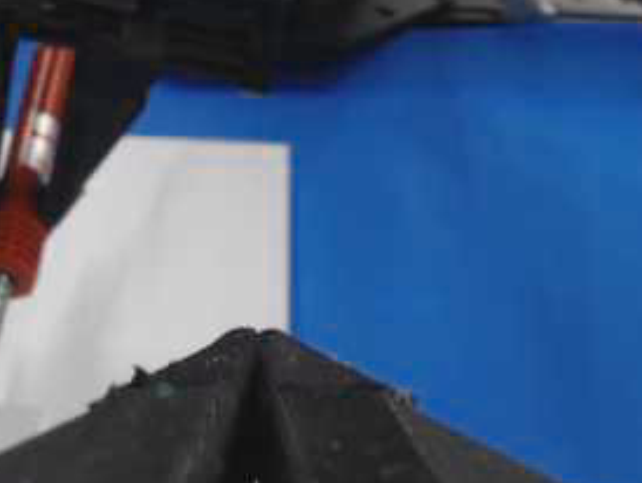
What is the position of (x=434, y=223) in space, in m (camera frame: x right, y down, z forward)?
(0.047, -0.007, 0.629)

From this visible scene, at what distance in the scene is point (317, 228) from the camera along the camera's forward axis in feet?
2.029

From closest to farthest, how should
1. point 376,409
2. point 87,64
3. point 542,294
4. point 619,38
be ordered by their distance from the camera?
point 376,409 < point 87,64 < point 542,294 < point 619,38

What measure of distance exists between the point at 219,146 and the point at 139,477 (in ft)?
1.928

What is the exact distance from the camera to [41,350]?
53.1 centimetres

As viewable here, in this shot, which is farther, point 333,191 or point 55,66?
point 333,191

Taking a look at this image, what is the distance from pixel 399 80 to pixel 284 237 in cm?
15.1

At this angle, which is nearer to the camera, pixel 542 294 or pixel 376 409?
pixel 376 409

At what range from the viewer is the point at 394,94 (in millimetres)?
716

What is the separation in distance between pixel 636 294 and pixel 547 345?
0.054m

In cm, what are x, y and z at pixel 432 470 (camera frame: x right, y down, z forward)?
(0.6, 1.2, 8.0)

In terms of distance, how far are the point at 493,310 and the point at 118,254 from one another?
14.8 centimetres

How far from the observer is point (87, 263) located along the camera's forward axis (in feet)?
1.895

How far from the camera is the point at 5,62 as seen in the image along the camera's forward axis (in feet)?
1.448

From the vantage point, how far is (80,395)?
1.680ft

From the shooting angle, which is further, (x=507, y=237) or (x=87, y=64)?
(x=507, y=237)

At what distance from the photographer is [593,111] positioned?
718 millimetres

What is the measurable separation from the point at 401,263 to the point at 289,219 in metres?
0.053

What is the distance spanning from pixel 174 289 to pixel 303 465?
0.489 m

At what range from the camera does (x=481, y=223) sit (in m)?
0.632

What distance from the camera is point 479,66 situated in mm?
746

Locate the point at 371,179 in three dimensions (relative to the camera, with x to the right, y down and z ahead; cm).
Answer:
(2.2, -2.7, 65.4)

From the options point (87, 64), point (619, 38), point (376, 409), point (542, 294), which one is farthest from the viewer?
point (619, 38)
